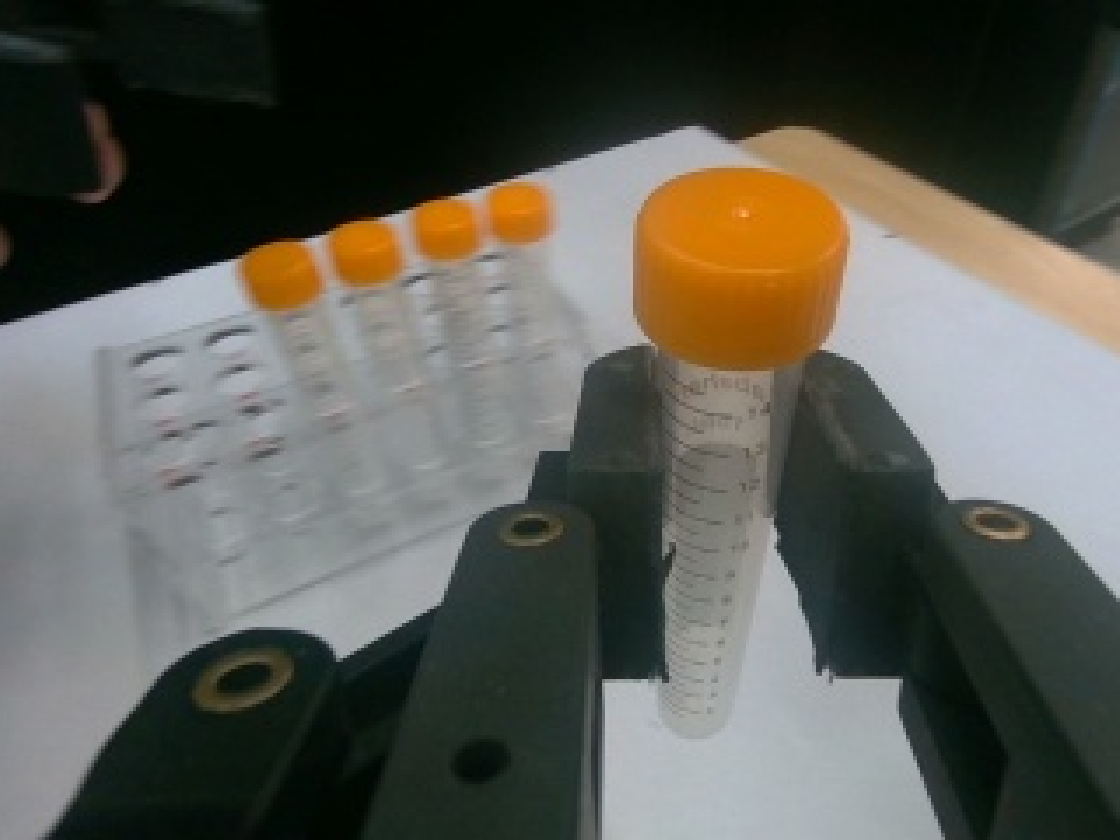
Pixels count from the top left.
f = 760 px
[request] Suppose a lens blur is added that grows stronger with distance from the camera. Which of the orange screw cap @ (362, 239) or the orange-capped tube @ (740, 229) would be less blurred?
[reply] the orange-capped tube
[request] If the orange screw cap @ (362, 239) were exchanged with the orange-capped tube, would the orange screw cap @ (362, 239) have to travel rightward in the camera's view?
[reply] yes
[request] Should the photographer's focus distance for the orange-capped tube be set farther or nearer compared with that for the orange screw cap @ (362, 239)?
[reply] nearer
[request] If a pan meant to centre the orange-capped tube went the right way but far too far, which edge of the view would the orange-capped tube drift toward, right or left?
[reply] left
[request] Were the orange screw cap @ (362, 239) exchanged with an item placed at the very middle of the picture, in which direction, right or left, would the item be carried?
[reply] left
